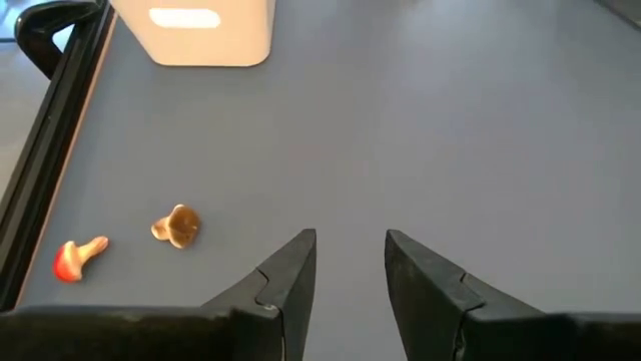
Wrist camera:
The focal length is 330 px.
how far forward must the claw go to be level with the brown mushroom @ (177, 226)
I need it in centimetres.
About 11.5 cm.
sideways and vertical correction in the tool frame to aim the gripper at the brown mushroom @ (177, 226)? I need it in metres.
0.117 m left and 0.055 m down.
